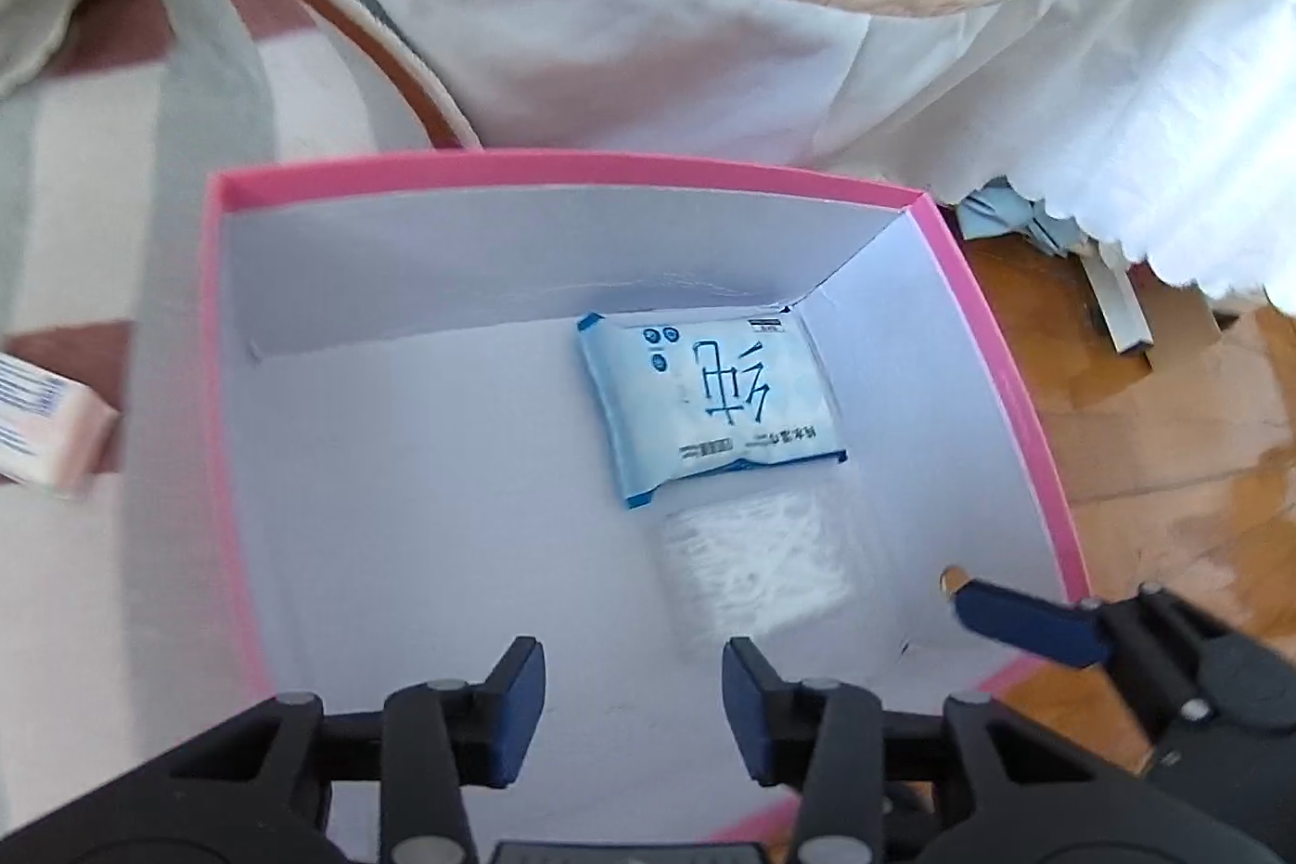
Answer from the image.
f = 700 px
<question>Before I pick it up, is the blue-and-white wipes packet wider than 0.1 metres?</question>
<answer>No.</answer>
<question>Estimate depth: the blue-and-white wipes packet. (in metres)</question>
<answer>0.292 metres.</answer>
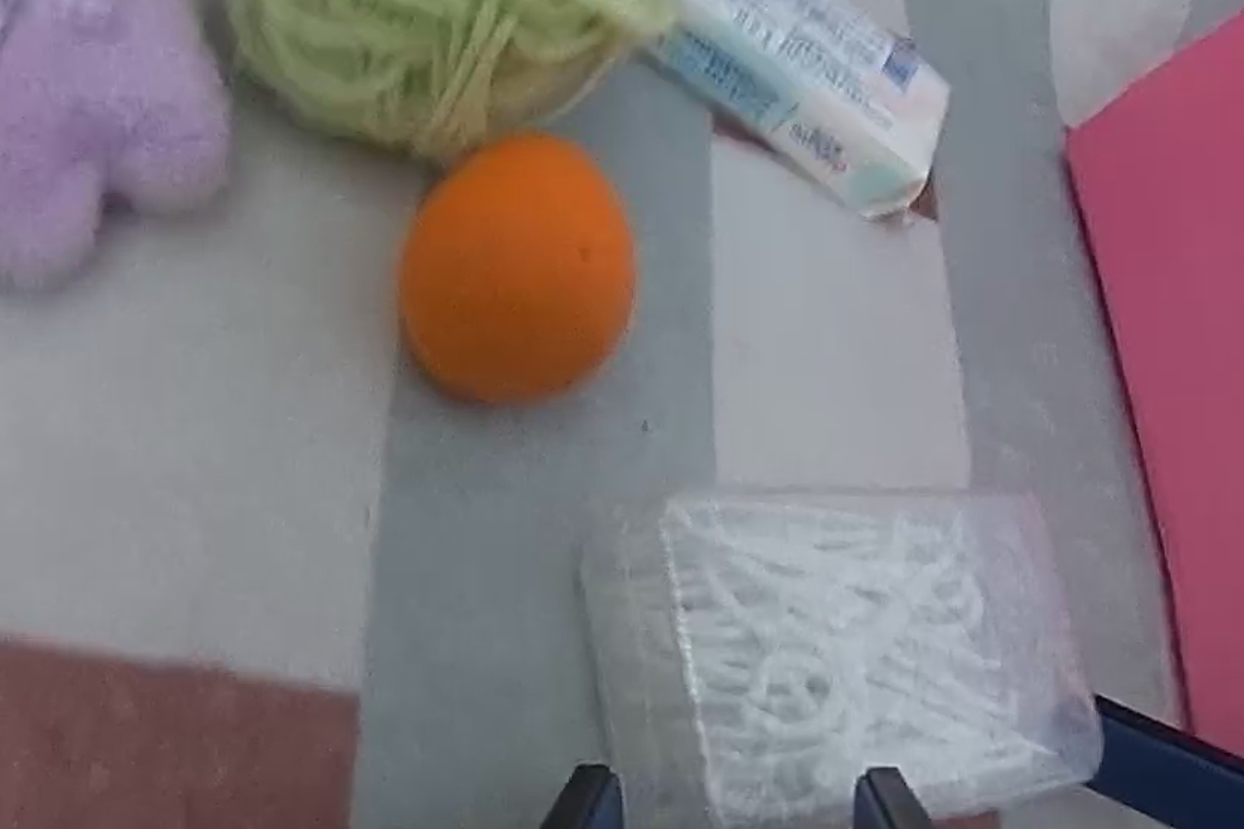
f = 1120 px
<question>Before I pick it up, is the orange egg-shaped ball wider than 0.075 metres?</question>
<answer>No.</answer>
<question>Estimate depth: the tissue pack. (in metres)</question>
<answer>0.241 metres.</answer>
